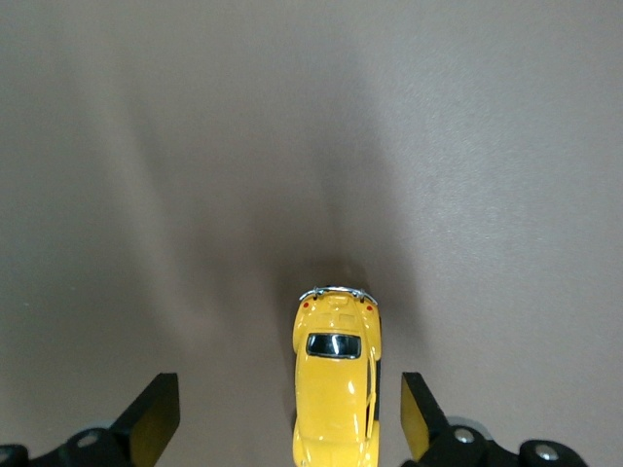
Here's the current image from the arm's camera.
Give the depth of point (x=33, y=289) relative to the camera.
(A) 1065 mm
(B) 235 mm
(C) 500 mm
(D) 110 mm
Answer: B
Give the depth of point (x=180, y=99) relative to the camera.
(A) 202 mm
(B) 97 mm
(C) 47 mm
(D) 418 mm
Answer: A
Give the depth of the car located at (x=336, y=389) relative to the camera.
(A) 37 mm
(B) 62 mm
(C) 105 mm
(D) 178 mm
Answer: D
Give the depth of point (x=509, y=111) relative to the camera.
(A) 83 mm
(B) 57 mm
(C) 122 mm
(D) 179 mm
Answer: D
